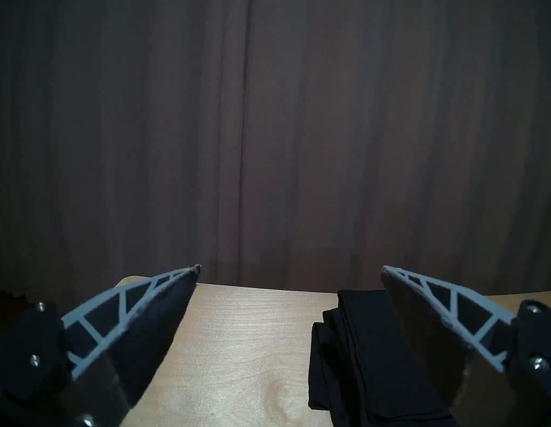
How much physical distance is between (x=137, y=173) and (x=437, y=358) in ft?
3.377

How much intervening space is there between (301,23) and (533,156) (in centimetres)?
99.1

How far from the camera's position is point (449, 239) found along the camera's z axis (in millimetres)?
945

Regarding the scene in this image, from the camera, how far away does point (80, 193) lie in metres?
0.960

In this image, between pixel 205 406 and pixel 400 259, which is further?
pixel 400 259

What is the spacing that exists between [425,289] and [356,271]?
100.7 cm

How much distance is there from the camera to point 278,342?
325 mm

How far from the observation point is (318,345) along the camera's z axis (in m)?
0.311

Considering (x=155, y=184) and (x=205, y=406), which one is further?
(x=155, y=184)

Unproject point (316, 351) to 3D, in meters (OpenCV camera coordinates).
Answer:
(0.048, 0.166, 0.305)

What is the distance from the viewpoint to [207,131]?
33.99 inches

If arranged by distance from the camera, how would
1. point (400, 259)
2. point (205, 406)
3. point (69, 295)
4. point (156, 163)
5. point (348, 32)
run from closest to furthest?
point (205, 406)
point (348, 32)
point (156, 163)
point (400, 259)
point (69, 295)

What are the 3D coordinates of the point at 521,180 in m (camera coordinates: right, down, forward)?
(0.947, -0.119, 0.829)

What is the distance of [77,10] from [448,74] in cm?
134.3

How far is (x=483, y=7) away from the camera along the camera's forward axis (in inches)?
26.03

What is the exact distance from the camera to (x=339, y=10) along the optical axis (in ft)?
2.407

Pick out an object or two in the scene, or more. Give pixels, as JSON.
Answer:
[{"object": "shirt", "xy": [364, 362]}]

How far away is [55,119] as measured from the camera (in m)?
0.874
